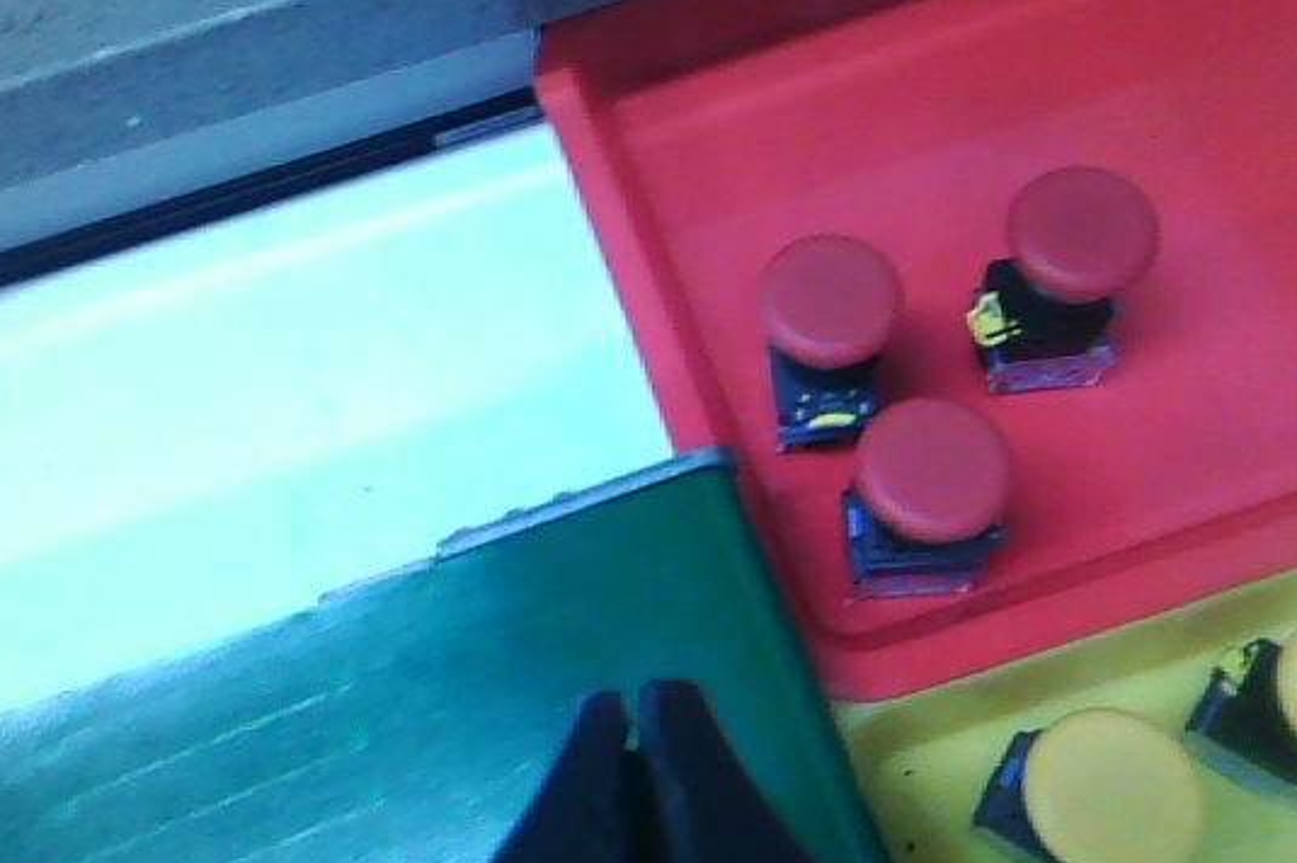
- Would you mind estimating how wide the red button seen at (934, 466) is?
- About 3.6 cm
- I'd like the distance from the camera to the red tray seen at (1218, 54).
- About 41.4 cm
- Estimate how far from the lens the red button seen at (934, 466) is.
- About 29.1 cm
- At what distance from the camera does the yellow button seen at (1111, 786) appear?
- About 26.4 cm
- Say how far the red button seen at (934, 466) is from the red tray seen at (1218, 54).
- About 22.7 cm
